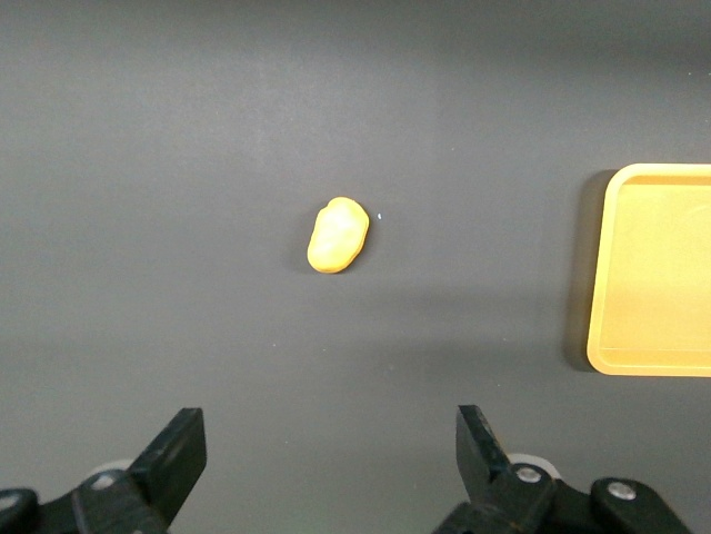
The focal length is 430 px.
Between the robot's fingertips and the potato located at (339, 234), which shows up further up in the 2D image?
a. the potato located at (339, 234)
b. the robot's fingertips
a
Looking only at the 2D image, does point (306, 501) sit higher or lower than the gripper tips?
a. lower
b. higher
a
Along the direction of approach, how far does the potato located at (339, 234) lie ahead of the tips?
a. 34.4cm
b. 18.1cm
a
